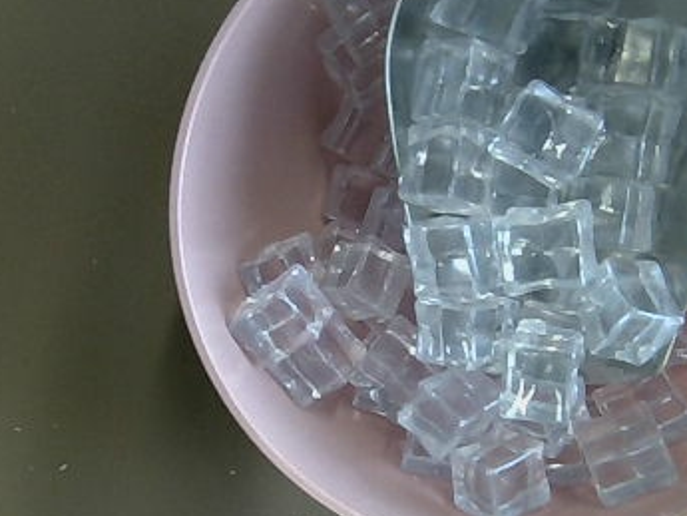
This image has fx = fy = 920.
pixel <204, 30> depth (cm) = 36.8
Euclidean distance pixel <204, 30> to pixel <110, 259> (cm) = 9.8
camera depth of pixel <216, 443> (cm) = 36.4
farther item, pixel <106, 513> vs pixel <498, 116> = pixel <106, 513>
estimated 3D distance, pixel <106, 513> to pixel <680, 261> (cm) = 23.8
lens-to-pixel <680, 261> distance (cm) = 27.4
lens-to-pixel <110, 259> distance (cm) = 36.7
